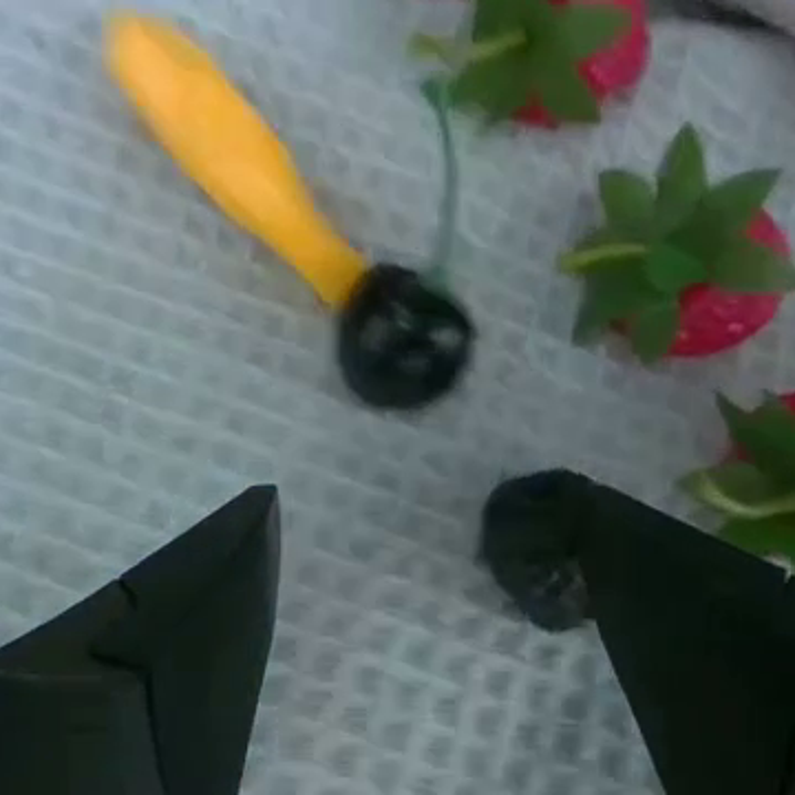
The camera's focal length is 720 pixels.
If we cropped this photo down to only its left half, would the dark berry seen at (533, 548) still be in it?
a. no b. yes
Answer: a
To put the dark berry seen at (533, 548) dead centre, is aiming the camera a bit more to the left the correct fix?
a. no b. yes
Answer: a
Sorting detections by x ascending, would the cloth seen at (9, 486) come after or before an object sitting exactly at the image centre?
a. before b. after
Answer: a
